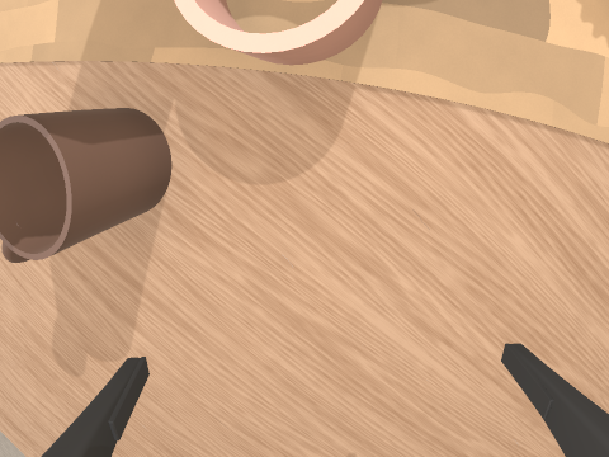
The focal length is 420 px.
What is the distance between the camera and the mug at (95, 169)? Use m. Depth: 0.166 m.
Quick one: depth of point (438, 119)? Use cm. Estimated at 19.6 cm.
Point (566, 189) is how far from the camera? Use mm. About 191 mm.
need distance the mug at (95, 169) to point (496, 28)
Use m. ~0.198 m
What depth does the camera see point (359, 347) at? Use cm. Roughly 23.8 cm.
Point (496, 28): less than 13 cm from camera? no
